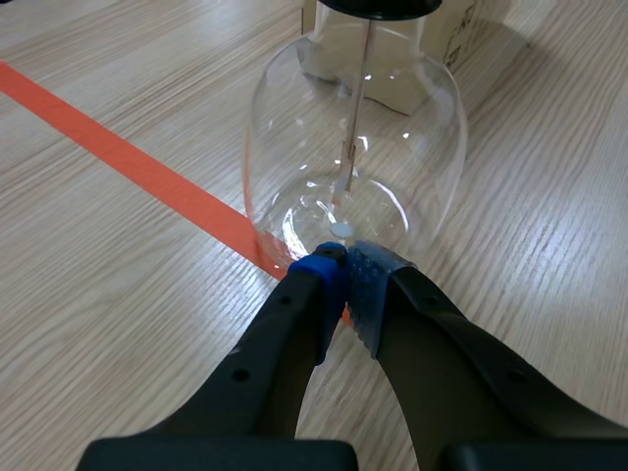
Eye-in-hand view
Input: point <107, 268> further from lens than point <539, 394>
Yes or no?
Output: yes
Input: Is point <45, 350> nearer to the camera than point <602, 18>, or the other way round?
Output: point <45, 350>
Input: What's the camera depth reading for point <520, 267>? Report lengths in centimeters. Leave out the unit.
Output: 19.7
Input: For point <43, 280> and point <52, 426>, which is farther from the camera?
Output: point <43, 280>
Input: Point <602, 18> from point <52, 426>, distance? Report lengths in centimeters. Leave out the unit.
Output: 50.9
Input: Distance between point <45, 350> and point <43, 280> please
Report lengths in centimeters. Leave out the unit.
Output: 3.7
